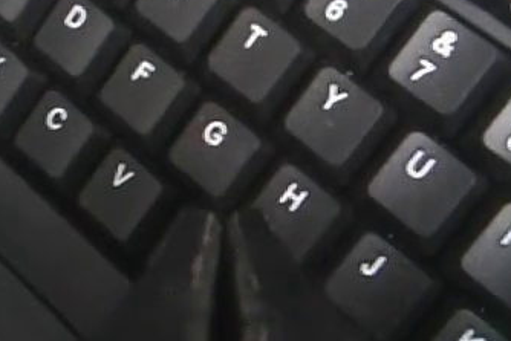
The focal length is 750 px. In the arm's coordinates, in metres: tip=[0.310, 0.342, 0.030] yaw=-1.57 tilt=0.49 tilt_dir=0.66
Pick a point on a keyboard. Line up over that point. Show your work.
Keyboard: pixel (63, 0)
Going straight down, the gripper lands at: (256, 277)
Gap right in the image ≈ -0.043 m
Gap up in the image ≈ 0.053 m
Image right, in the arm's axes = (cos(yaw), sin(yaw)) = (cos(-1.57), sin(-1.57)) = (0.001, -1.000)
Image up, in the arm's axes = (-sin(yaw), cos(yaw)) = (1.000, 0.001)
Move = gap right × image right + gap up × image up = -0.043 × (0.001, -1.000) + 0.053 × (1.000, 0.001) = (0.053, 0.043) m
Target = tip + move = (0.310, 0.342) + (0.053, 0.043) = (0.363, 0.385) m
Distance to move = √(0.053² + 0.043²) = 0.068 m
Lined up already (within 0.02 m)? 0.068 ≥ 0.02, so no
